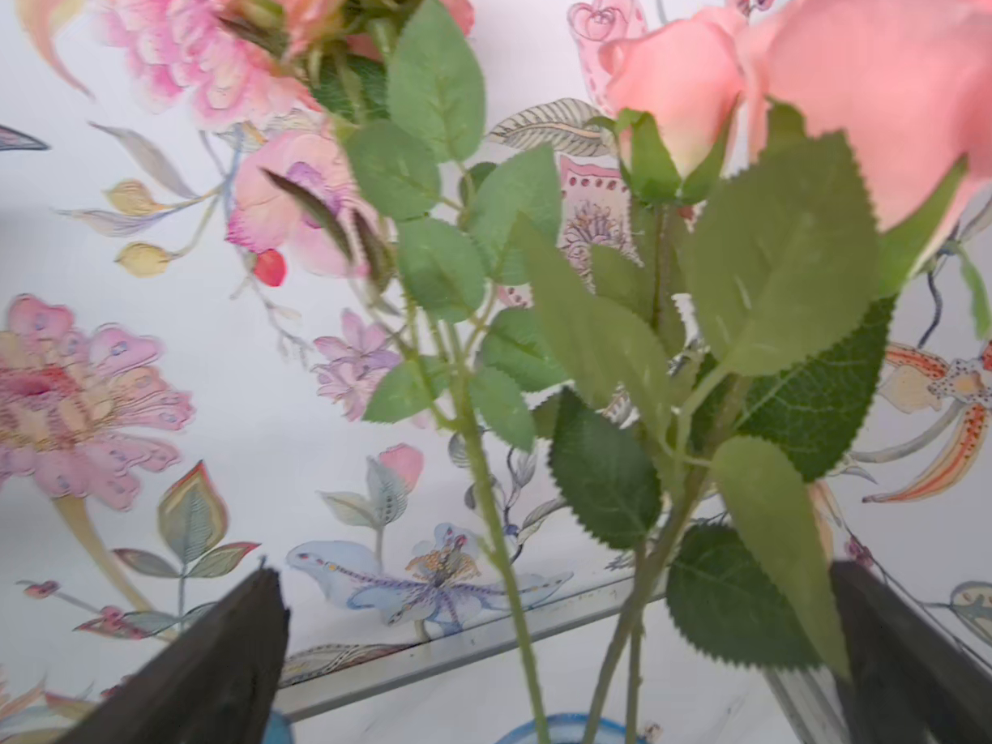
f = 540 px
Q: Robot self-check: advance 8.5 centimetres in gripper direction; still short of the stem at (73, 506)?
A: yes
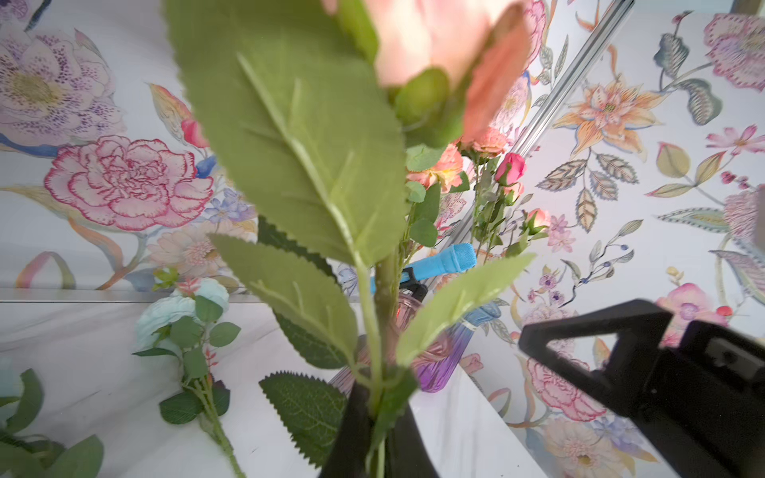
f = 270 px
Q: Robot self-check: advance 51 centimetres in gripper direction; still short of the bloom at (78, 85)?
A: no
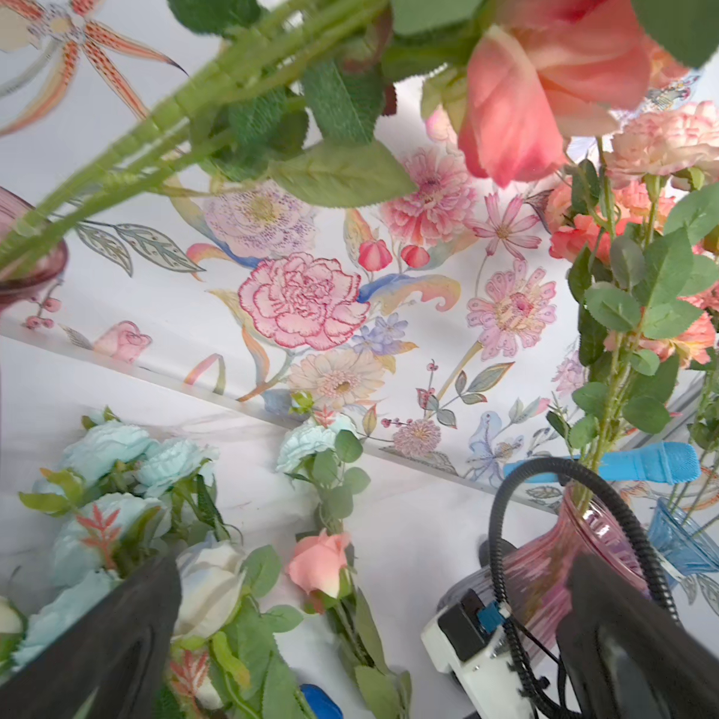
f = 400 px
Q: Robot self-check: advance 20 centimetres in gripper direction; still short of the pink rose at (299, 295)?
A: yes
